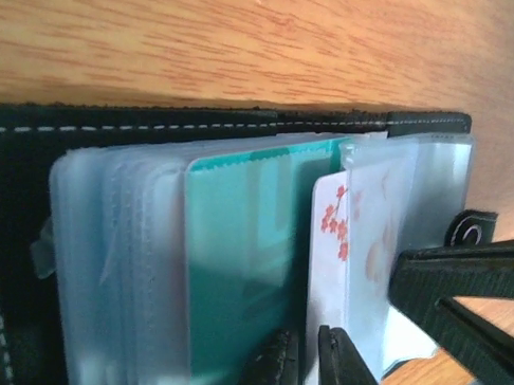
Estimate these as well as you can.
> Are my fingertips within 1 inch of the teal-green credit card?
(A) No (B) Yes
(A)
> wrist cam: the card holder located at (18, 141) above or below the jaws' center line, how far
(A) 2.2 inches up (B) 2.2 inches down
(A)
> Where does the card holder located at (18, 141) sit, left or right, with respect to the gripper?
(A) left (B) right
(A)
